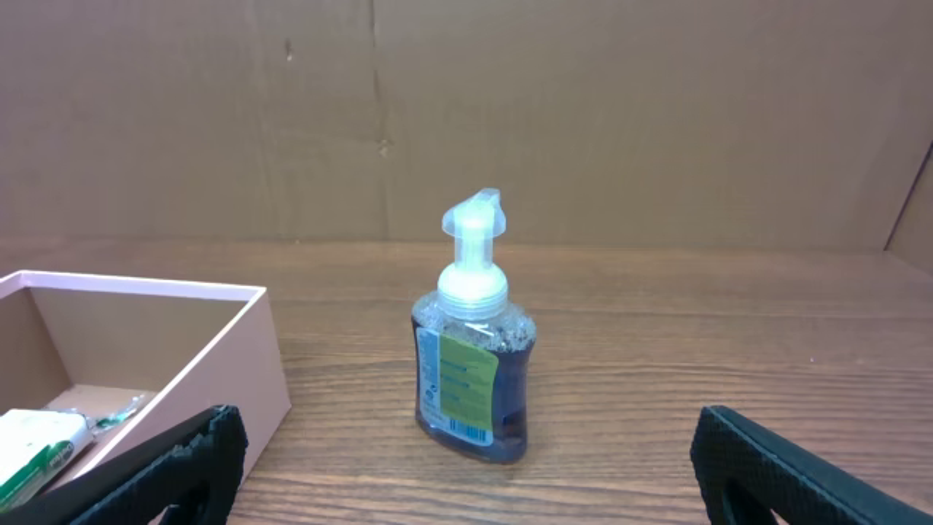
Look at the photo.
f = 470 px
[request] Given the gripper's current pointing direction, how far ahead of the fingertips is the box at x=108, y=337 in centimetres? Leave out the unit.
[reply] 21.7
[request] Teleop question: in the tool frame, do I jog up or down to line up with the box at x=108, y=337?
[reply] down
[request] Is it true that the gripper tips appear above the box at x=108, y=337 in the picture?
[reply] no
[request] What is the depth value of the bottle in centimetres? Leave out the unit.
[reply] 27.6
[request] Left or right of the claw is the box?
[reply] left
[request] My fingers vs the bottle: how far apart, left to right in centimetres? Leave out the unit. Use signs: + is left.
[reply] -0.6
